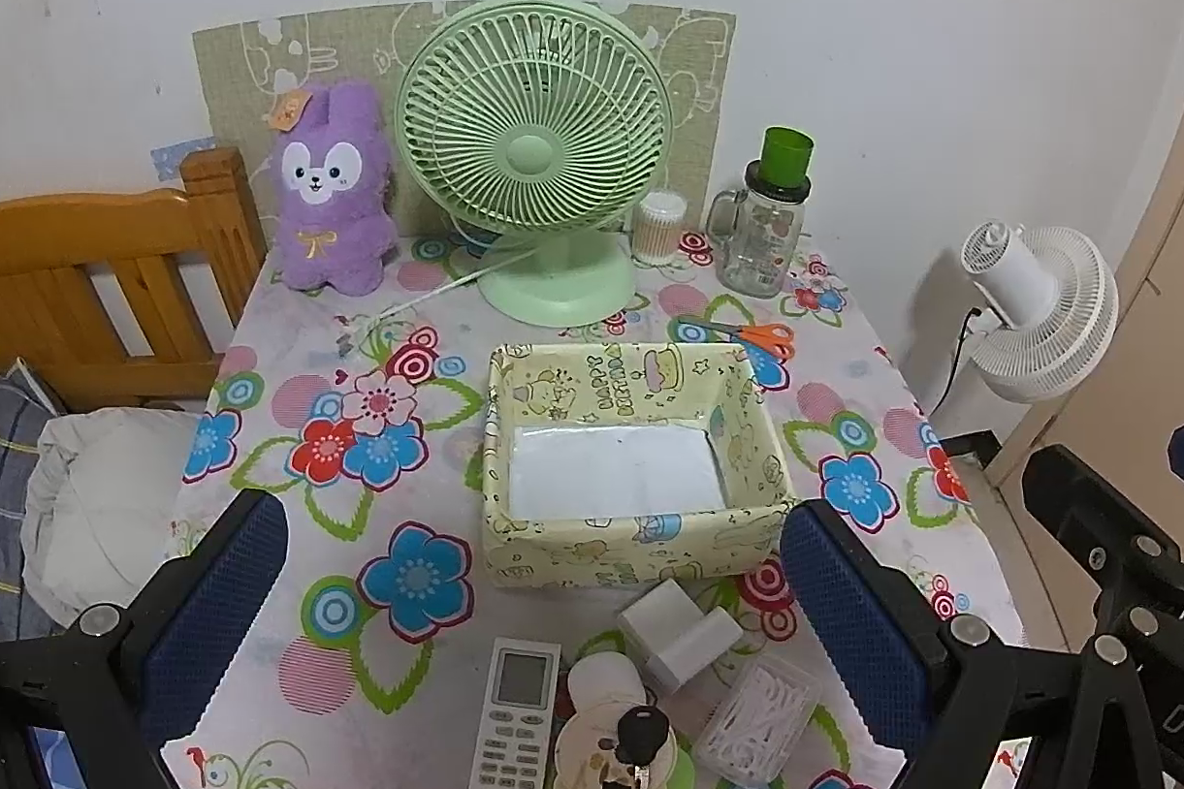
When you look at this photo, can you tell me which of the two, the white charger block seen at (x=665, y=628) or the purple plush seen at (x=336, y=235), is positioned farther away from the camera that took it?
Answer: the purple plush
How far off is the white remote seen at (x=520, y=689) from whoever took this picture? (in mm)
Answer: roughly 326 mm
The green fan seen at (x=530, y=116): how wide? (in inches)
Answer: roughly 8.4 in
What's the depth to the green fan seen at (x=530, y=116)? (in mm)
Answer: roughly 411 mm
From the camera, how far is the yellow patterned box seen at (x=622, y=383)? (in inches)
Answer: roughly 18.2 in
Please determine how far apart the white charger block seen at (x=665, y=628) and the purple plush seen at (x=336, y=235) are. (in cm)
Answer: roughly 48.0 cm
